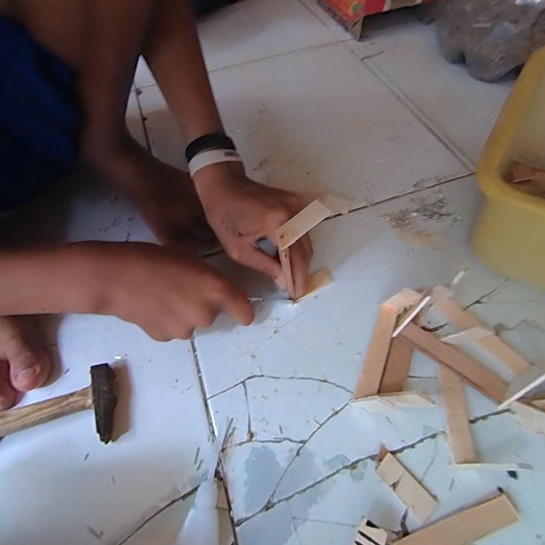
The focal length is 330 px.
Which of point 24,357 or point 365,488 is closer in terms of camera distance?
point 365,488

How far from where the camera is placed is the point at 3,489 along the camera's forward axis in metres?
0.273

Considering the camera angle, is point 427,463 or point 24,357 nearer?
point 427,463

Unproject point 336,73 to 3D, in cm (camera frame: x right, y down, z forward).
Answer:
(11.5, -35.9, 59.8)

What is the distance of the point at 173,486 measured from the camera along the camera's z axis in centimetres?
26.8

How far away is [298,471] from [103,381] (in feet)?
0.614

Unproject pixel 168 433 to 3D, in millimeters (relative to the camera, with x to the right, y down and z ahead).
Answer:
(-90, 140, 289)

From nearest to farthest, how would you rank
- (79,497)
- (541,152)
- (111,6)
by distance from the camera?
(111,6) < (79,497) < (541,152)

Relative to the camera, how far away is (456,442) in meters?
0.268

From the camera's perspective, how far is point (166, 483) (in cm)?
26.9

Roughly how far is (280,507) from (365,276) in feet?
0.736

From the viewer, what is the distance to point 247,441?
0.283 m

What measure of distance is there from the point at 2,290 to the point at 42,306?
1.06 inches

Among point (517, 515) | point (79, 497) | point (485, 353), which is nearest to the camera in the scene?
point (517, 515)

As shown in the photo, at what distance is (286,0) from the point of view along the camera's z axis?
29.30 inches

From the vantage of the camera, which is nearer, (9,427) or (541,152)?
(9,427)

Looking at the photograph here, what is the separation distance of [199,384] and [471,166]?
1.394ft

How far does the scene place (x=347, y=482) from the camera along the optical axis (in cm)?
26.3

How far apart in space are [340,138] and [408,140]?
9.6 cm

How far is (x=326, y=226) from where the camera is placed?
403 mm

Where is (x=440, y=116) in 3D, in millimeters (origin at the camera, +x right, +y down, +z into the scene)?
(250, -232, 494)

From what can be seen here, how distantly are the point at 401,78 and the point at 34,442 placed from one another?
69.0cm

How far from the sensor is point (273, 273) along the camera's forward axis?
32.8cm
